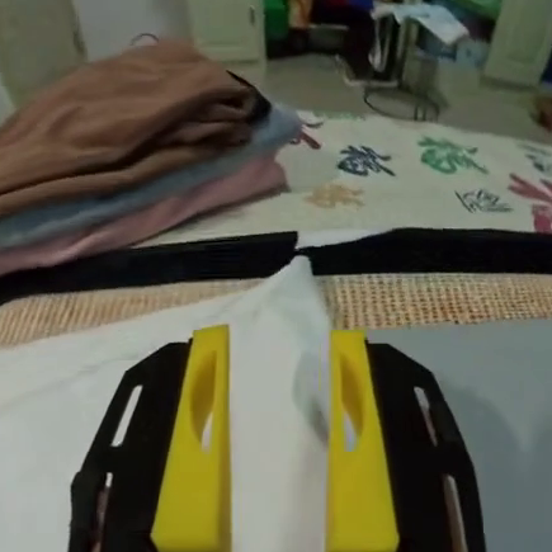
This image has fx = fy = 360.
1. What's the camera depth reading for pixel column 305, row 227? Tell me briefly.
About 52.3 cm.
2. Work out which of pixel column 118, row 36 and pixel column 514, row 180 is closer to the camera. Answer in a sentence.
Pixel column 514, row 180 is in front.
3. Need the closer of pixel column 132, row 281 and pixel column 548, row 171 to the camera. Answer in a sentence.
That's pixel column 132, row 281.
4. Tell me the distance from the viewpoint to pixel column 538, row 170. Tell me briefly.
69.6 cm from the camera.
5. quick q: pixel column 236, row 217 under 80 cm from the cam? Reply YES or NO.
YES.
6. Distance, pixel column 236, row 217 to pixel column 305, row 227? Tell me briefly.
10.5 cm or so.
